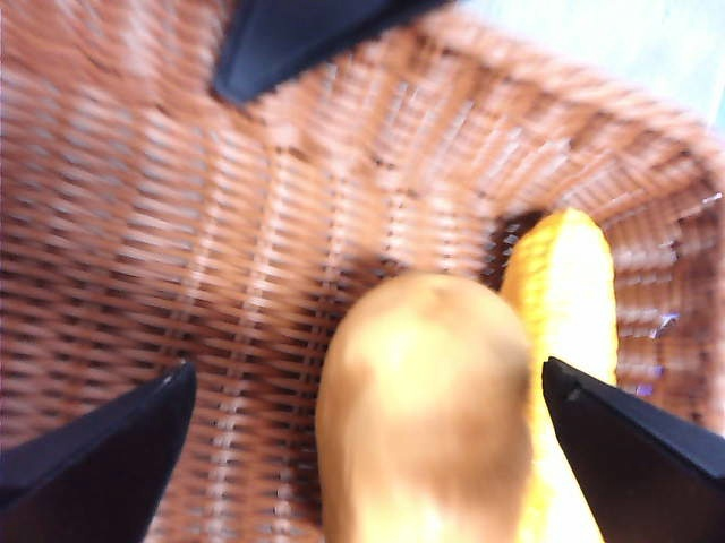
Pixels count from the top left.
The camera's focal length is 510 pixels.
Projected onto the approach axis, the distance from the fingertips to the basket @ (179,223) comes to 0.043m.
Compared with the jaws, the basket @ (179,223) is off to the left.
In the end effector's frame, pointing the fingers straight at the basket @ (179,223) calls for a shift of 0.060m left and 0.029m up.
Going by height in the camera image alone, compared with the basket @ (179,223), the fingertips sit lower.
